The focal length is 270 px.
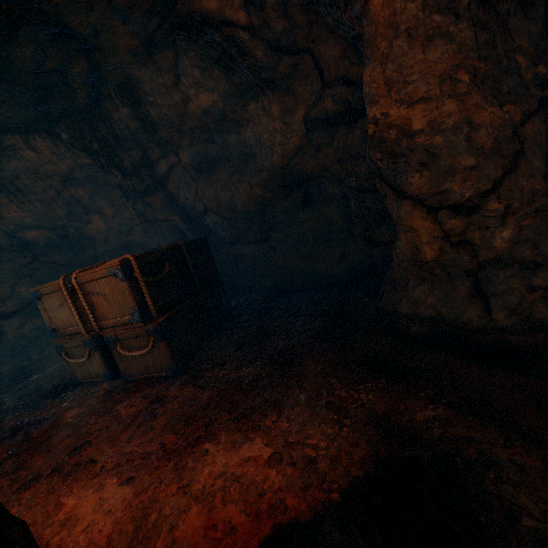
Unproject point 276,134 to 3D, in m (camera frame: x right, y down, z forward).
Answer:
(0.06, -2.71, 5.31)

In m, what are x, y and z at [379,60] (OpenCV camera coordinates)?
(1.09, -2.21, 2.83)

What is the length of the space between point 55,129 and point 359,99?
6439 mm

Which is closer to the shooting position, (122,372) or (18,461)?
(18,461)

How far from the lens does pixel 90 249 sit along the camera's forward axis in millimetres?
8547

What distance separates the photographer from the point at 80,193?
7586 millimetres

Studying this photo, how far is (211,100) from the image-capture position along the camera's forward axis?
5641 mm

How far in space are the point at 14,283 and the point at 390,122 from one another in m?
9.17

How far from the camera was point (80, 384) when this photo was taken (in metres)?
4.47

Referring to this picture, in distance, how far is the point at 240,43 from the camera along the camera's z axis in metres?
4.24

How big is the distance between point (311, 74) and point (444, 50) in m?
2.44

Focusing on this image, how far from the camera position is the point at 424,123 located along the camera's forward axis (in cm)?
276

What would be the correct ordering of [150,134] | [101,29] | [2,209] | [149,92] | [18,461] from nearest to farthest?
[18,461] < [101,29] < [149,92] < [150,134] < [2,209]

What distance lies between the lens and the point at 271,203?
6.21 metres

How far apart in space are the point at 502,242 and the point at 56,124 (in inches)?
326

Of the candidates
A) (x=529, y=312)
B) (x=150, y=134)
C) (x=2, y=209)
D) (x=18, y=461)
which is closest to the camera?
(x=529, y=312)

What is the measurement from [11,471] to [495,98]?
19.7ft

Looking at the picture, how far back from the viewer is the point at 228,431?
7.84ft

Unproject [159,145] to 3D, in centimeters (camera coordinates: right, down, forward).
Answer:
(-287, -323, 687)

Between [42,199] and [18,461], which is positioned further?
[42,199]

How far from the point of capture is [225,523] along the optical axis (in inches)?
64.1

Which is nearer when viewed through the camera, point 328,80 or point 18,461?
point 18,461

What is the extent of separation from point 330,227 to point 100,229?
680 cm
